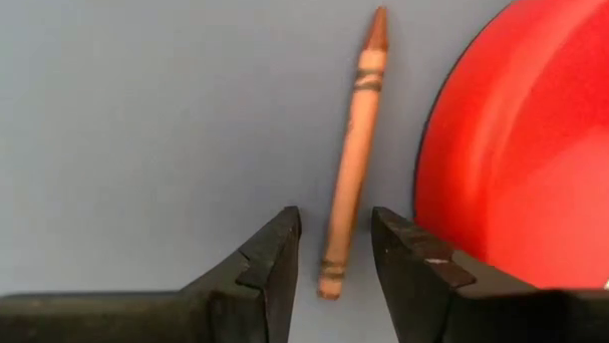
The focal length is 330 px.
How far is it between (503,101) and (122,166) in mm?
113

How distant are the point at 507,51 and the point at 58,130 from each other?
0.435 feet

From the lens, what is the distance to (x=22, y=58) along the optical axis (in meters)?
0.092

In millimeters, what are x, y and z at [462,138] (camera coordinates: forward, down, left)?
(95, -9, -46)

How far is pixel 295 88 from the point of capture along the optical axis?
102mm

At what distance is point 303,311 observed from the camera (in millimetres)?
115

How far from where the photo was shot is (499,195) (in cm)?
9.1

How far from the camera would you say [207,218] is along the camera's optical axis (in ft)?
0.346

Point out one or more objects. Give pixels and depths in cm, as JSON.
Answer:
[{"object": "matte blue-grey tabletop", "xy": [132, 113], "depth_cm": 9.8}, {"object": "thin crayon", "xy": [354, 154], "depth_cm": 10.0}]

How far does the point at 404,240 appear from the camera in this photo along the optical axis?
0.082 meters

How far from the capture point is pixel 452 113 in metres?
0.100

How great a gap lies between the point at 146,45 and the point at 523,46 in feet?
0.349

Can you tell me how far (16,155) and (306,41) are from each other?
0.094 meters

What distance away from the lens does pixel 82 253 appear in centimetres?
10.3

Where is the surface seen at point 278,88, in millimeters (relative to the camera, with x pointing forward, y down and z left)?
(101, -25, 8)
